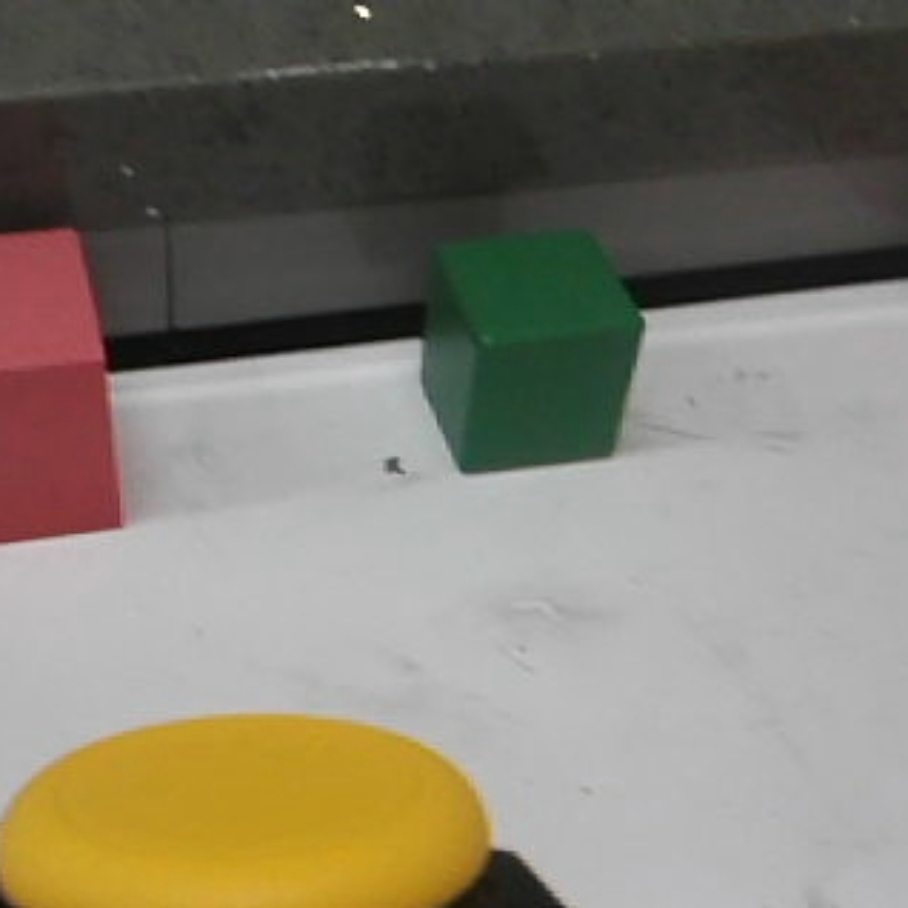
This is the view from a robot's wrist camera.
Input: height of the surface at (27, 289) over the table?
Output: The surface at (27, 289) is 6 cm above the table.
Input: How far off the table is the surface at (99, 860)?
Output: Measured up from the table, the surface at (99, 860) is at 19 cm.
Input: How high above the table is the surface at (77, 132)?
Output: Relative to the table, the height of the surface at (77, 132) is 8 cm.
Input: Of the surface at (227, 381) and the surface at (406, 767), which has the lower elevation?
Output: The one that's lower is the surface at (227, 381).
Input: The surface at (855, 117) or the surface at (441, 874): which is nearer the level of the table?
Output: The one that's lower is the surface at (855, 117).
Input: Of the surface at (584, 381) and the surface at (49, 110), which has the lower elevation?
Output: Of the surface at (584, 381) and the surface at (49, 110), the surface at (584, 381) is lower.
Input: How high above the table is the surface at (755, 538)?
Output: The surface at (755, 538) is 0 cm above the table.
